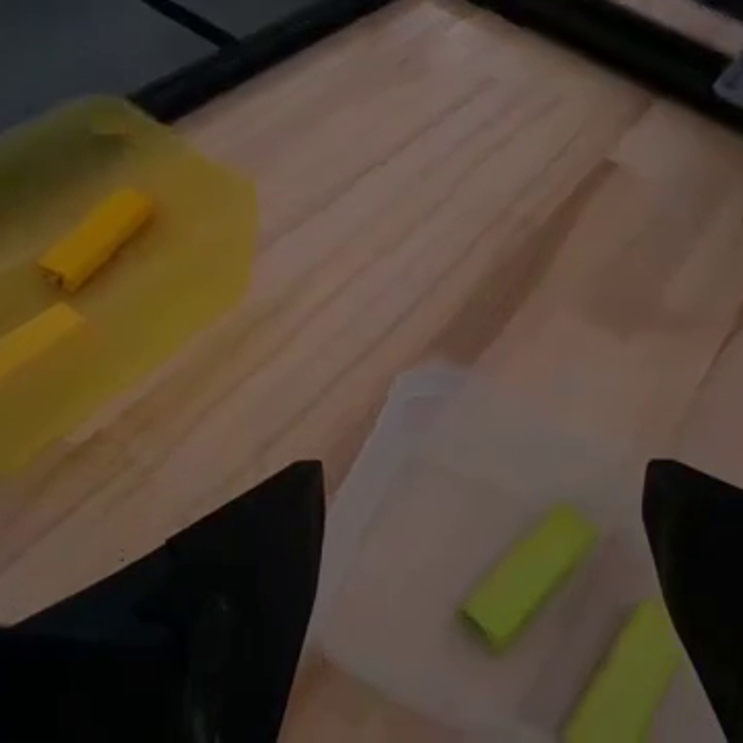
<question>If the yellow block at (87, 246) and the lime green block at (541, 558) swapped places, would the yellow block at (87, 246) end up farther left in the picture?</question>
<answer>no</answer>
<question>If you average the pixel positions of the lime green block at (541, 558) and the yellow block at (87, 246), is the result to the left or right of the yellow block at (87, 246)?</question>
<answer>right</answer>
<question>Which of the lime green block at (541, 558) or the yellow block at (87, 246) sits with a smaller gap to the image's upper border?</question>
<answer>the yellow block</answer>
